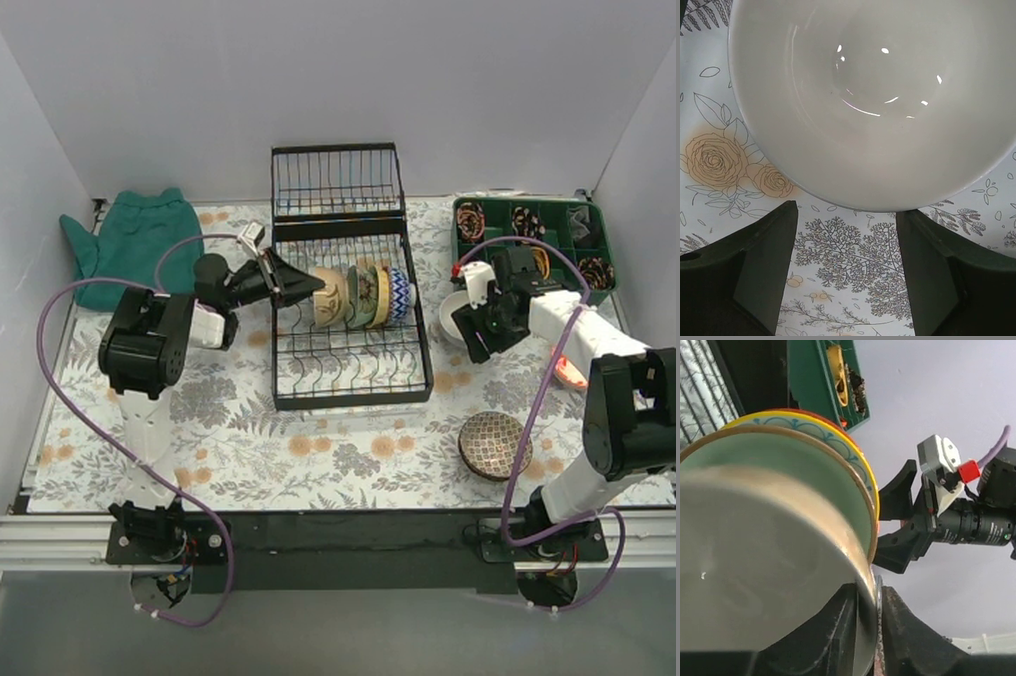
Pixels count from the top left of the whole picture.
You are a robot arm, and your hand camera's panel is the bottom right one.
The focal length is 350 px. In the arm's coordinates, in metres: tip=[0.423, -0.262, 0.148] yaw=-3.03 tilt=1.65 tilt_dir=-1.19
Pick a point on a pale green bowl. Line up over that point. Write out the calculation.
Pale green bowl: at (815, 456)
Going straight down, the gripper lands at: (707, 625)
Gap right in the image ≈ -0.042 m, ignoring height (the point only appears right of the landing spot because of the viewpoint)
Gap up in the image ≈ 0.062 m
Image right, in the arm's axes = (cos(yaw), sin(yaw)) = (cos(-3.03), sin(-3.03)) = (-0.994, -0.111)
Image up, in the arm's axes = (-sin(yaw), cos(yaw)) = (0.111, -0.994)
Move = gap right · image right + gap up · image up = -0.042 · (-0.994, -0.111) + 0.062 · (0.111, -0.994) = (0.049, -0.057) m
Target = tip + move = (0.423, -0.262) + (0.049, -0.057) = (0.472, -0.319) m
Distance to move = √(0.049² + (-0.057)²) = 0.075 m
Lined up already (within 0.02 m)? 0.075 ≥ 0.02, so no
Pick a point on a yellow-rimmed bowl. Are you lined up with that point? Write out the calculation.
Yellow-rimmed bowl: at (853, 445)
Going straight down, the gripper lands at: (707, 625)
Gap right in the image ≈ -0.031 m, ignoring height (the point only appears right of the landing spot because of the viewpoint)
Gap up in the image ≈ 0.100 m
Image right, in the arm's axes = (cos(yaw), sin(yaw)) = (cos(-3.03), sin(-3.03)) = (-0.994, -0.111)
Image up, in the arm's axes = (-sin(yaw), cos(yaw)) = (0.111, -0.994)
Move = gap right · image right + gap up · image up = -0.031 · (-0.994, -0.111) + 0.100 · (0.111, -0.994) = (0.042, -0.096) m
Target = tip + move = (0.423, -0.262) + (0.042, -0.096) = (0.465, -0.358) m
Distance to move = √(0.042² + (-0.096)²) = 0.105 m
Lined up (within 0.02 m)? 0.105 ≥ 0.02, so no
